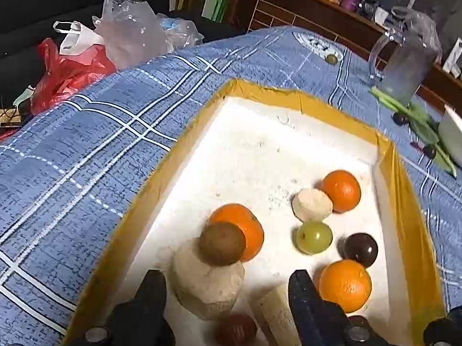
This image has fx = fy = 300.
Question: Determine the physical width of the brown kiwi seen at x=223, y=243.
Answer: 2.3 cm

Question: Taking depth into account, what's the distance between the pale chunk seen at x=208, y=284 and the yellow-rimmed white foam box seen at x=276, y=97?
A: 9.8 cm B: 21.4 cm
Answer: B

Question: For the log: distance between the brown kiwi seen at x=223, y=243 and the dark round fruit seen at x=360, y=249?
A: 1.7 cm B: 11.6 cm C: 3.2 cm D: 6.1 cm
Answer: B

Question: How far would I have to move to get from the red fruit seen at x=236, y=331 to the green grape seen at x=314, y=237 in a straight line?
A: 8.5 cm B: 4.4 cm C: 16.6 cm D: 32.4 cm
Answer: A

